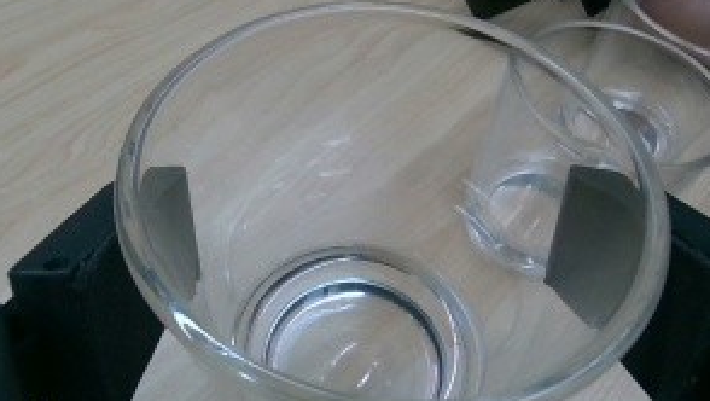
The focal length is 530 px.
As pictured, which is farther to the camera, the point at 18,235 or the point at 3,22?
the point at 3,22

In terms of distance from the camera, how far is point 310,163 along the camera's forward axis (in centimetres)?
13.0

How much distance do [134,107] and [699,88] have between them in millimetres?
251

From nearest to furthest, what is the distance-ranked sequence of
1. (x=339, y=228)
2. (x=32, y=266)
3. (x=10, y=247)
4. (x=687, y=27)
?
(x=32, y=266), (x=339, y=228), (x=10, y=247), (x=687, y=27)

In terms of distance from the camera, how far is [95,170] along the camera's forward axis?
0.244 m

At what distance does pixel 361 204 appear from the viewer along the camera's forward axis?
14.4 centimetres

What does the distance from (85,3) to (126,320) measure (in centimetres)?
30.6

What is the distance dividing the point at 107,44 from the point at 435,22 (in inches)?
10.10

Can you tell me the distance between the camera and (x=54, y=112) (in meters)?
0.264

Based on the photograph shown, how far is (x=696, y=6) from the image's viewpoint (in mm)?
276

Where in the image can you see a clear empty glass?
[363, 327]

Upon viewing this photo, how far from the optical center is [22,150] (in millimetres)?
247

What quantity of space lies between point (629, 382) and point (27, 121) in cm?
29.7

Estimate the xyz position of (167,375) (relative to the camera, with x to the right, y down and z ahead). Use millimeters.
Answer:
(-69, 64, 188)

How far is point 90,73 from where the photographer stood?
0.283 meters

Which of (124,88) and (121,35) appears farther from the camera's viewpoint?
(121,35)

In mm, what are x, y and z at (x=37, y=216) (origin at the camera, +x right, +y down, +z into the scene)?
(-139, 7, 225)

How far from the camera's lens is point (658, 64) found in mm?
202
